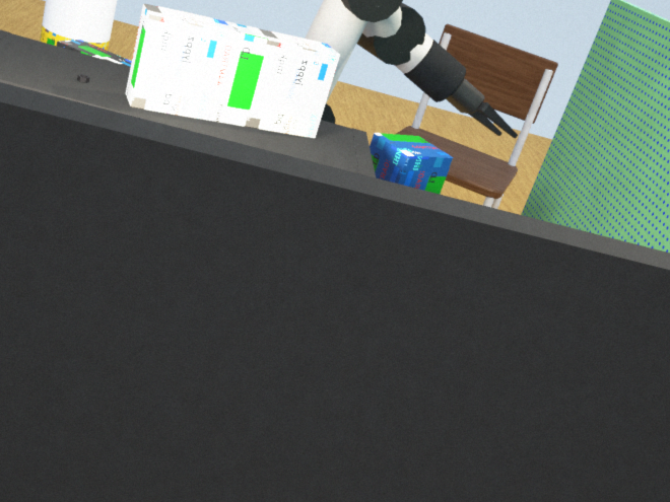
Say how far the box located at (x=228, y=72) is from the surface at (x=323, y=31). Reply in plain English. Taking depth into account, the box located at (x=228, y=72) and the surface at (x=323, y=31) are 41.5 centimetres apart.
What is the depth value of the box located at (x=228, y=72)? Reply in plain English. From the viewpoint of this photo, the box located at (x=228, y=72) is 79.9 centimetres away.
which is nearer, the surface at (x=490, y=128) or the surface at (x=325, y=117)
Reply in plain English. Between the surface at (x=490, y=128) and the surface at (x=325, y=117), the one closer to the camera is the surface at (x=325, y=117).
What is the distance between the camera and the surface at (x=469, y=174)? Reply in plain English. From the lens, the surface at (x=469, y=174) is about 286.3 centimetres away.
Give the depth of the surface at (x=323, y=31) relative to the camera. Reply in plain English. The surface at (x=323, y=31) appears at a camera distance of 118.3 centimetres.
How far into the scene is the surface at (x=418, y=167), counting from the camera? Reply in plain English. Measured from the camera, the surface at (x=418, y=167) is 96.8 centimetres away.
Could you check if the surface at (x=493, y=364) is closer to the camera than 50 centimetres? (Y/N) Y
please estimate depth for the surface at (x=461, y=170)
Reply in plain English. The camera is separated from the surface at (x=461, y=170) by 287.8 centimetres.
